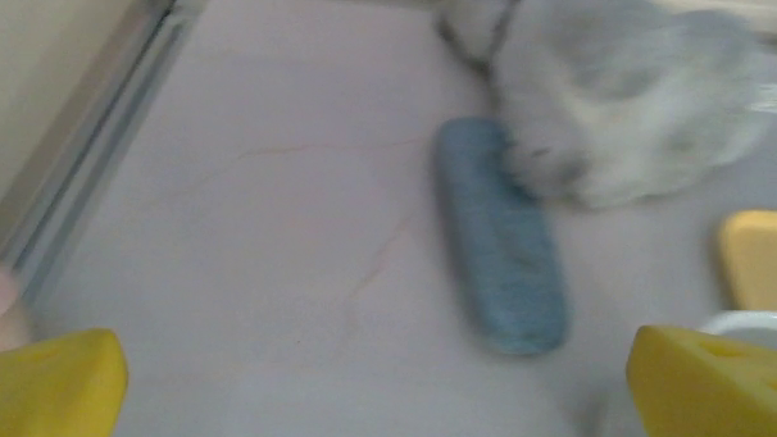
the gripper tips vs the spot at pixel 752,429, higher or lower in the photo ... higher
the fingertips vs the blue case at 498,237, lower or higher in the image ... lower
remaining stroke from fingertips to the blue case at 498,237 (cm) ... 17.5
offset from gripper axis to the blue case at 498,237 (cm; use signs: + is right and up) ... (7.2, -9.1)
